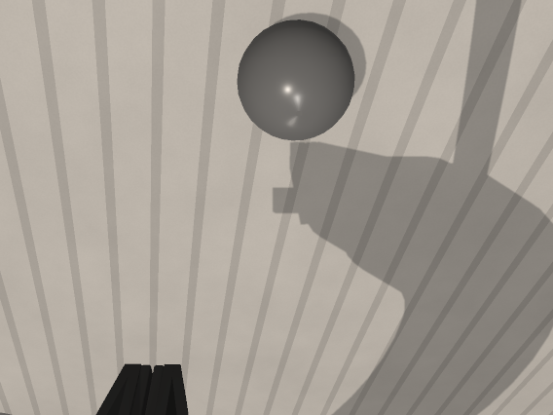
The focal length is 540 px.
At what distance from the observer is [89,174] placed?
0.251m

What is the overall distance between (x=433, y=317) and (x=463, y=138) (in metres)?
0.135

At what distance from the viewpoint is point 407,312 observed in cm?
33.1

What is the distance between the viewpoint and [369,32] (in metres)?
0.209

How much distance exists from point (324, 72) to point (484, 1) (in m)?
0.073

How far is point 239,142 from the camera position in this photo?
9.51 inches

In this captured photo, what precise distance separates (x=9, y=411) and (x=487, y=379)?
0.358 meters

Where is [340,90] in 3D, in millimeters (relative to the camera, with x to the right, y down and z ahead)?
(22, -40, 183)

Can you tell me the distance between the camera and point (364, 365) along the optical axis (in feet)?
1.219

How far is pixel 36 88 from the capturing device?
8.63 inches

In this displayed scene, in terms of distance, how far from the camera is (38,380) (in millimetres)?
375

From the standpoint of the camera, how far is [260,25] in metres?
0.205

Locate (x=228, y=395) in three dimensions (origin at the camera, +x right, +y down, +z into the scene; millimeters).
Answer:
(-36, 139, 395)
